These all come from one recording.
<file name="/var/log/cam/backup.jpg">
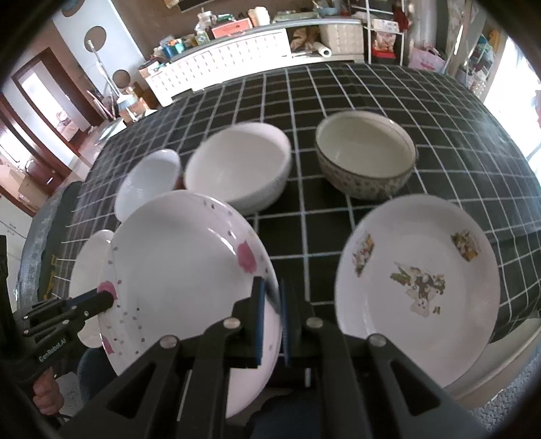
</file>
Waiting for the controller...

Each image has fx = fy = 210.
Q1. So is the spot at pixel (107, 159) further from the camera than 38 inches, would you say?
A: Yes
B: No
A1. B

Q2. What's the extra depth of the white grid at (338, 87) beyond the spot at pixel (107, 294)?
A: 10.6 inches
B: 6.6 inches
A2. B

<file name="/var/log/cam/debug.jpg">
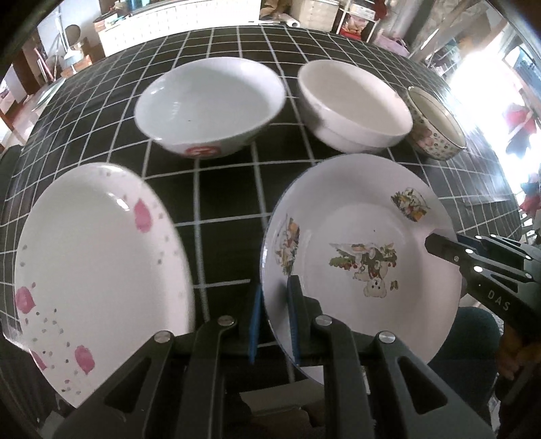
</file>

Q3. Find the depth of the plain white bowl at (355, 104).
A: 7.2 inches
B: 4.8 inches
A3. A

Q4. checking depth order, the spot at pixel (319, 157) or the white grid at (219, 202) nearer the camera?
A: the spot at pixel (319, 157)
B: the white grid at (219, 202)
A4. B

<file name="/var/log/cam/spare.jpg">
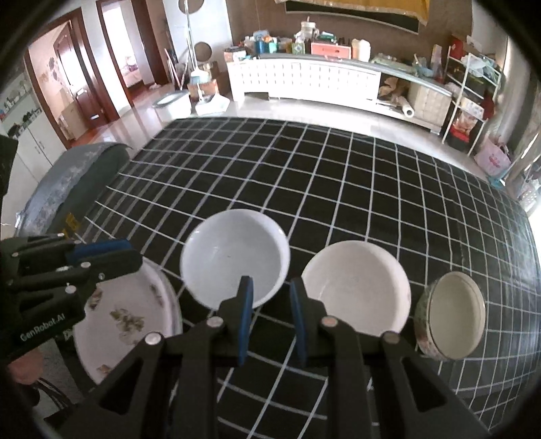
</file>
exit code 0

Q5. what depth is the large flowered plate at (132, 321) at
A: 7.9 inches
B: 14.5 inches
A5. A

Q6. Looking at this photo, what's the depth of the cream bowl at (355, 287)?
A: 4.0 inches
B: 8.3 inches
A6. B

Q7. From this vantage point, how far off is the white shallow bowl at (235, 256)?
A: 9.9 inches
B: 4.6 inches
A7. A

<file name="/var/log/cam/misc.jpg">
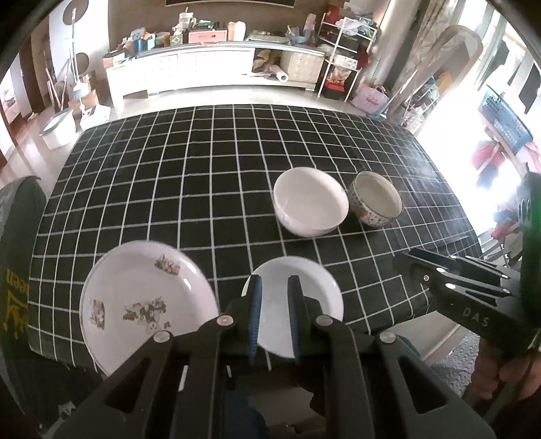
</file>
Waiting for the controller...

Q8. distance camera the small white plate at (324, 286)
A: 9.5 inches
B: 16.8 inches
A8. A

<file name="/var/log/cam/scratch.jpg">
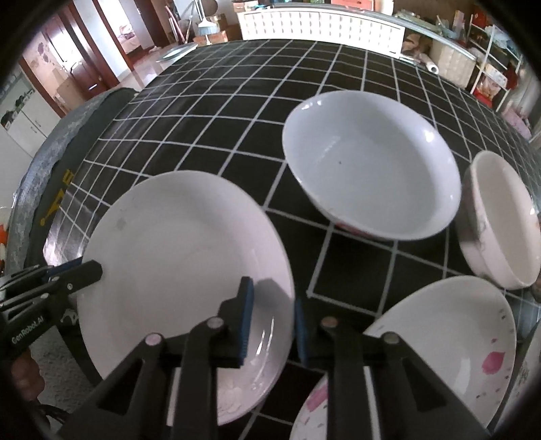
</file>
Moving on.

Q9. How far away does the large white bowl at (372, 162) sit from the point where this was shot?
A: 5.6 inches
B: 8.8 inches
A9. A

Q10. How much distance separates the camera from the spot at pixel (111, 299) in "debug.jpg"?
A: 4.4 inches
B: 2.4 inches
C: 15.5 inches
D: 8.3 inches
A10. A

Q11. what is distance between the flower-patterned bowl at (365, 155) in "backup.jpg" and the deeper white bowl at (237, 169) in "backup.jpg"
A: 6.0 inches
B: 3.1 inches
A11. A

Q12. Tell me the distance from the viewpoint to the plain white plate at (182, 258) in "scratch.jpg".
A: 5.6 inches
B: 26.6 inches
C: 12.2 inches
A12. A

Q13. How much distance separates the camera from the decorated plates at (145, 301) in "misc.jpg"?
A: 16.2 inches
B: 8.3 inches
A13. B

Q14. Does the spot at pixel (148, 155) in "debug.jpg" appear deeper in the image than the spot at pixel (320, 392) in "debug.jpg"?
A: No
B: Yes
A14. B

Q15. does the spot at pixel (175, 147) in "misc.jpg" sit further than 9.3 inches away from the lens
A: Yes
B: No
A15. A

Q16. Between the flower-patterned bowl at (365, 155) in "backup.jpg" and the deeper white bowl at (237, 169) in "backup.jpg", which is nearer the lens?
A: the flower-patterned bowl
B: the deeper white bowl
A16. A

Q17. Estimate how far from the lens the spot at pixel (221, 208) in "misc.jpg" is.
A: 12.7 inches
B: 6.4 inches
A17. A

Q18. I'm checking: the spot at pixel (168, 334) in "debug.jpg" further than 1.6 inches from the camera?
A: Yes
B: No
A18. A

